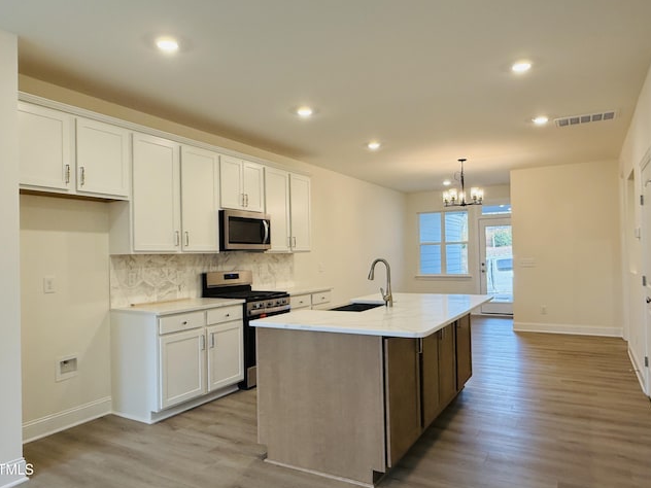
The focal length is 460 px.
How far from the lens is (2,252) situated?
2.54m

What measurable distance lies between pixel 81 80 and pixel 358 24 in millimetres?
2097

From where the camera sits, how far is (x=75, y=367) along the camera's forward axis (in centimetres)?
347

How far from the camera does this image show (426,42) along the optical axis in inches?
110

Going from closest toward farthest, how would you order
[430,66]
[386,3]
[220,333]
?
[386,3] → [430,66] → [220,333]

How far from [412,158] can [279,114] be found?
8.13ft

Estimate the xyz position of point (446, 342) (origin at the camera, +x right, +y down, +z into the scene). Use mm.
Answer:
(924, 751, 3487)

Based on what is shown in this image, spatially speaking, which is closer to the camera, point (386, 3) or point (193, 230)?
point (386, 3)

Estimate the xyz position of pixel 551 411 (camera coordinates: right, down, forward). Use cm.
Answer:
(176, 130, 355)

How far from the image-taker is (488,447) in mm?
2909

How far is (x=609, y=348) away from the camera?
5719 mm

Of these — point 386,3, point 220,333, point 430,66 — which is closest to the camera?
point 386,3

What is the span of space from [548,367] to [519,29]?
3.61 metres

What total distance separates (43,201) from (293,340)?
2.11 metres

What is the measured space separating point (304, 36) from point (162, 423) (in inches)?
114

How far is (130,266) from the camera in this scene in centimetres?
389

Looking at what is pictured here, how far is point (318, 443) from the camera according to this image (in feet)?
8.54

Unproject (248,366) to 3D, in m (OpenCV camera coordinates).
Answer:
(-0.72, 1.14, 4.26)

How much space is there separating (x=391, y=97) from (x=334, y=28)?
1229mm

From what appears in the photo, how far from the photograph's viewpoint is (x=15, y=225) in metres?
2.61

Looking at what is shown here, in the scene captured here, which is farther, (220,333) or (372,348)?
(220,333)

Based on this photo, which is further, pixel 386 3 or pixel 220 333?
pixel 220 333

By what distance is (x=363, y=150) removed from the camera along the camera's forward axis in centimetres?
559
